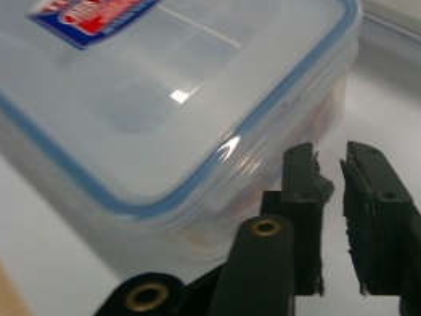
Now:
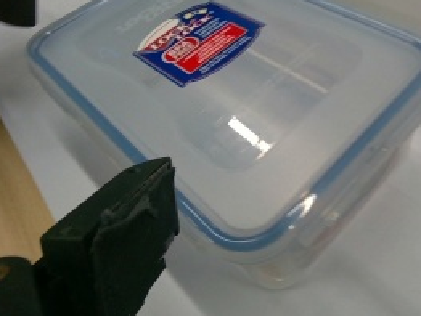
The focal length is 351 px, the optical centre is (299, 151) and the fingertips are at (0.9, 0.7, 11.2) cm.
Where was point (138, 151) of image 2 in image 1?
[29, 118]
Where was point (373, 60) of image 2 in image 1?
[291, 12]
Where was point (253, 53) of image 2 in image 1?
[163, 10]
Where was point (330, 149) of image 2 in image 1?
[242, 106]
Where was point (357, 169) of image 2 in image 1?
[270, 125]
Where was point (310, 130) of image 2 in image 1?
[223, 86]
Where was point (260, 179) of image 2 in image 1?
[167, 140]
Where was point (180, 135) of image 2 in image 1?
[79, 100]
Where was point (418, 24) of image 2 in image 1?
out of view
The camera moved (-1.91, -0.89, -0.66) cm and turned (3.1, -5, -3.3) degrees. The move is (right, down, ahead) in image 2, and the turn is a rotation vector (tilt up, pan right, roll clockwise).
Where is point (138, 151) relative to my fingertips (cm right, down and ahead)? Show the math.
Match in image 1: (29, 118)
Lens distortion: small
Without the rotation = (29, 118) rotated by (-3.1, 5, 3.3) degrees = (77, 125)
Shift in x = 77 - 138 = -61 px
Pixels from centre = 77 - 299 = -222 px
Depth = (focal length * move right - pixels from centre * move ahead) / shift = (351 * (-1.91) - (-222) * (-0.66)) / (-61) = (-670.41 - 146.52) / (-61) = -816.93 / (-61) = 13.4 cm
Right of the camera = (x - centre x) * depth / focal length = (138 - 299) * 13.4 / 351 = -6.1 cm
Down from the camera = (y - centre y) * depth / focal length = (151 - 151) * 13.4 / 351 = 0.0 cm
Offset = (right, down, depth) - fingertips = (-6.1, 0.0, 13.4) - (0.9, 0.7, 11.2) = (-7.0, -0.7, 2.2) cm
Is that point where the fingertips would close? no
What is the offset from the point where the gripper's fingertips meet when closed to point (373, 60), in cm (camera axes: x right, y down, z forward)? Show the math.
Match in image 1: (291, 12)
Lens distortion: small
Without the rotation = (291, 12) rotated by (-3.1, 5, 3.3) degrees = (329, 34)
Shift in x = 329 - 373 = -44 px
Pixels from centre = 329 - 299 = 30 px
Depth = (focal length * move right - pixels from centre * move ahead) / shift = (351 * (-1.91) - 30 * (-0.66)) / (-44) = (-670.41 - (-19.8)) / (-44) = -650.61 / (-44) = 14.8 cm
Right of the camera = (x - centre x) * depth / focal length = (373 - 299) * 14.8 / 351 = 3.1 cm
Down from the camera = (y - centre y) * depth / focal length = (60 - 151) * 14.8 / 351 = -3.8 cm
Offset = (right, down, depth) - fingertips = (3.1, -3.8, 14.8) - (0.9, 0.7, 11.2) = (2.2, -4.5, 3.6) cm
Is that point where the fingertips would close? no
